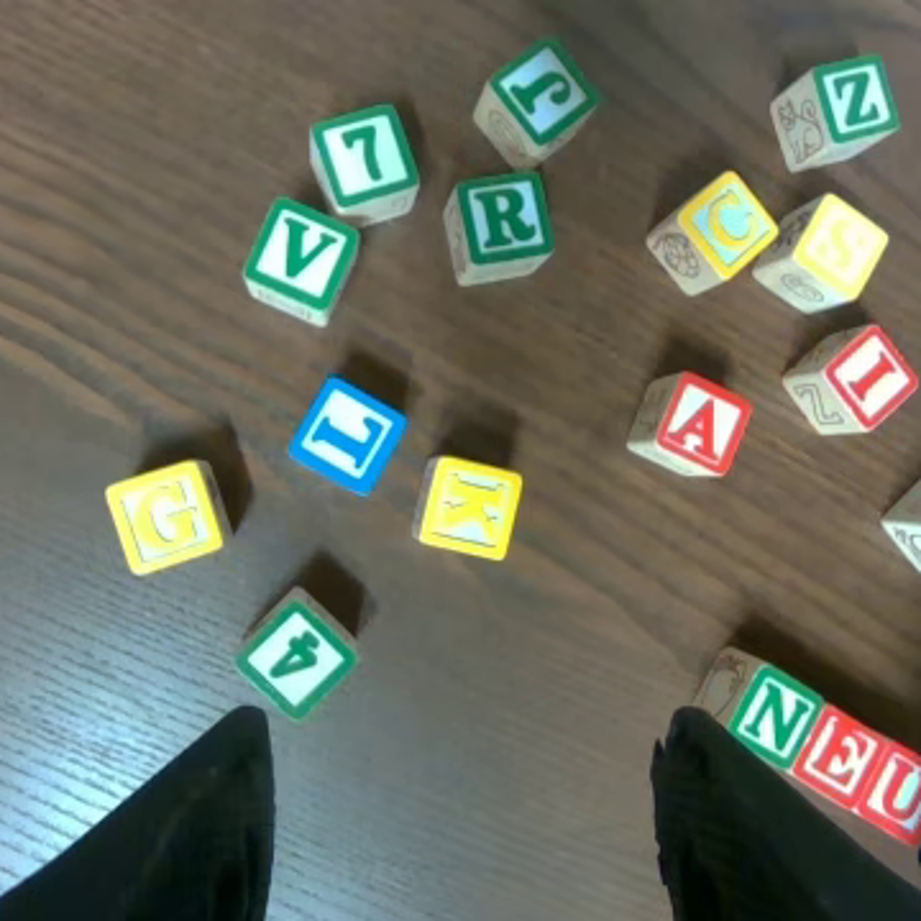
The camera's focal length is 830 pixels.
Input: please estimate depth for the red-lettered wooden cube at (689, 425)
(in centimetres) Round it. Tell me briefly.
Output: 29 centimetres, roughly.
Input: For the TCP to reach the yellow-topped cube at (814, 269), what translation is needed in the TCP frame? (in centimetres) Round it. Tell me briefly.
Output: 13 centimetres to the right, 0 centimetres up and 23 centimetres forward.
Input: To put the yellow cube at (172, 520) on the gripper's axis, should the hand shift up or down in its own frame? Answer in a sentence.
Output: Go down.
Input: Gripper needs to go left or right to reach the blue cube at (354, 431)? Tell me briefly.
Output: Hmm, left.
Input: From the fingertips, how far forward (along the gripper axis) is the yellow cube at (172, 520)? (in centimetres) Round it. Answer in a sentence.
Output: I'd say 16 centimetres.
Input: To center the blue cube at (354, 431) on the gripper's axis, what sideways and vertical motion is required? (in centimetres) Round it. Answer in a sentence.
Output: Shift 3 centimetres to the left and 4 centimetres down.
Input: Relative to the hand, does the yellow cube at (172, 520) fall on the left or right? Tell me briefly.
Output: Confirmed: left.
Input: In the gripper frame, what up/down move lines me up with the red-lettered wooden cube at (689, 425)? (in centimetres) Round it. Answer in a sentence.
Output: Move the gripper 5 centimetres down.
